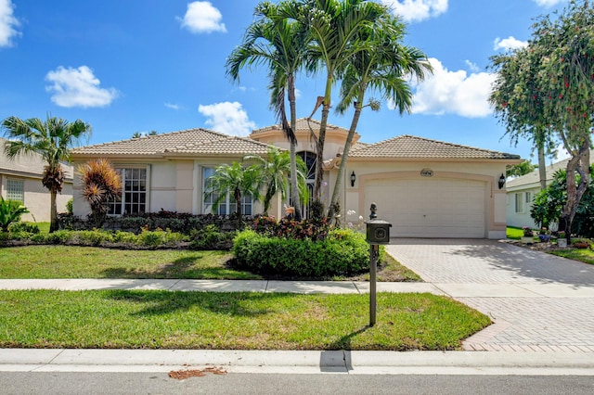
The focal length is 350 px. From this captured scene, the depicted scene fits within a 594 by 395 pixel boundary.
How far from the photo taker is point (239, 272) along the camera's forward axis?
847 cm

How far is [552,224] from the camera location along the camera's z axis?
728 inches

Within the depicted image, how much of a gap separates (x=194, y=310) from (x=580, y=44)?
1468 cm

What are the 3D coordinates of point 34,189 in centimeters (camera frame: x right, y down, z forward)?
(-1652, -50, 2178)

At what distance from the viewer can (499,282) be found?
26.3ft

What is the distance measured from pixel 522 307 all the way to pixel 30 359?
7389mm

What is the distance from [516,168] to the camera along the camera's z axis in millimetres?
42156

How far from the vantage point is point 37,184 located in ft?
72.1

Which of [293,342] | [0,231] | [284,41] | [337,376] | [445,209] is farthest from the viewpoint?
[445,209]

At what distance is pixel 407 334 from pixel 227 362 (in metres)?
2.37

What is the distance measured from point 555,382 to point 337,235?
5.86 metres

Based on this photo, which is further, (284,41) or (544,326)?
(284,41)

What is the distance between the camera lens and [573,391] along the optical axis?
11.4 ft

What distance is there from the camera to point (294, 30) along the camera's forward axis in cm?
909

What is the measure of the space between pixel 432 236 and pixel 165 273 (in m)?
12.2

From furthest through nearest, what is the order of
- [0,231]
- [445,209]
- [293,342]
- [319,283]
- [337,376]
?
[445,209], [0,231], [319,283], [293,342], [337,376]

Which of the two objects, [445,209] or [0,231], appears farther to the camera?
[445,209]

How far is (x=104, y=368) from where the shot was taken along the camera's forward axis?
3.90 meters

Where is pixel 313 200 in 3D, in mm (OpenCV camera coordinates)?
(461, 92, 9812)

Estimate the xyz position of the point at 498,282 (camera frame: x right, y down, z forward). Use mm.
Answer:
(4691, 1973, 8031)

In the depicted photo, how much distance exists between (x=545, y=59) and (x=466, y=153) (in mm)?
4599

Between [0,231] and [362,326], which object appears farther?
[0,231]

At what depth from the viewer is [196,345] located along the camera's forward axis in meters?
4.29
